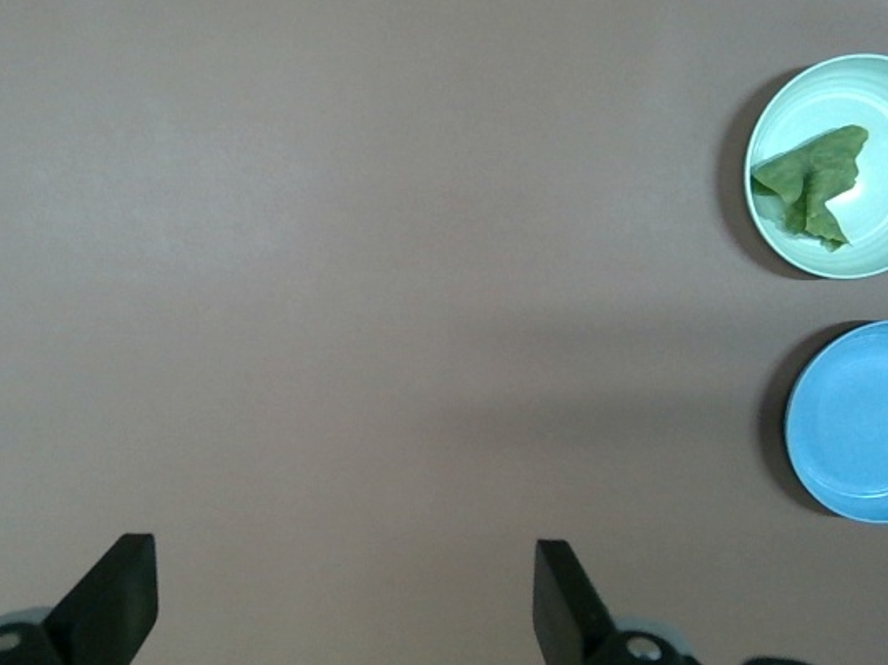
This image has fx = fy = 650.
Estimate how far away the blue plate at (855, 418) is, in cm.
63.6
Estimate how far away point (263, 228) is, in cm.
59.6
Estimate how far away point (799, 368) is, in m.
0.62
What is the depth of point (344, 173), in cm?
59.2
